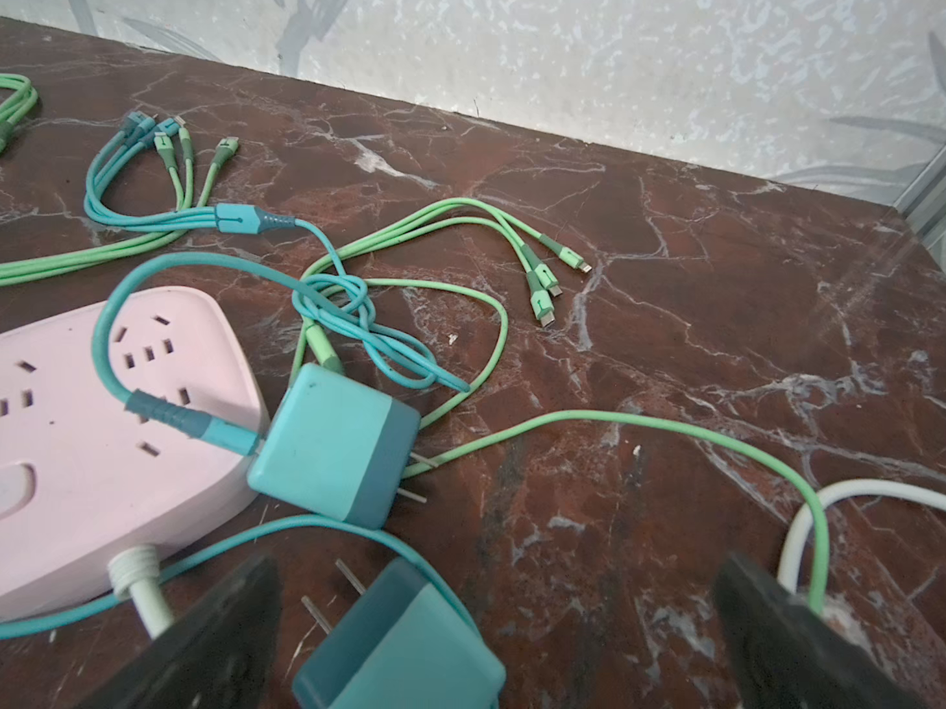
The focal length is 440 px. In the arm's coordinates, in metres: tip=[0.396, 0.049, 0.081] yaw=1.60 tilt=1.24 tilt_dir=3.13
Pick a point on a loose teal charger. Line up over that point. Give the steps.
Loose teal charger: at (398, 651)
Where the gripper would land: (469, 626)
Error right in the image ~ -0.019 m
Error up in the image ~ -0.006 m
Image right, in the arm's axes = (cos(yaw), sin(yaw)) = (cos(1.60), sin(1.60)) = (-0.029, 1.000)
Image up, in the arm's axes = (-sin(yaw), cos(yaw)) = (-1.000, -0.029)
Move = error right * image right + error up * image up = -0.019 * (-0.029, 1.000) + (-0.006) * (-1.000, -0.029) = (0.007, -0.019) m
Goal = tip + move = (0.396, 0.049) + (0.007, -0.019) = (0.403, 0.030) m
Distance to move = sqrt(0.007**2 + (-0.019)**2) = 0.02025 m
Already lined up (within 0.02 m)? 0.02025 >= 0.02, so no
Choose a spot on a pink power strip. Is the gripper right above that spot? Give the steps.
Pink power strip: at (39, 456)
Where the gripper would land: (469, 626)
Error right in the image ~ -0.138 m
Error up in the image ~ 0.039 m
Image right, in the arm's axes = (cos(yaw), sin(yaw)) = (cos(1.60), sin(1.60)) = (-0.029, 1.000)
Image up, in the arm's axes = (-sin(yaw), cos(yaw)) = (-1.000, -0.029)
Move = error right * image right + error up * image up = -0.138 * (-0.029, 1.000) + 0.039 * (-1.000, -0.029) = (-0.035, -0.139) m
Goal = tip + move = (0.396, 0.049) + (-0.035, -0.139) = (0.361, -0.090) m
Distance to move = sqrt((-0.035)**2 + (-0.139)**2) = 0.143 m
Lined up (within 0.02 m)? 0.143 >= 0.02, so no
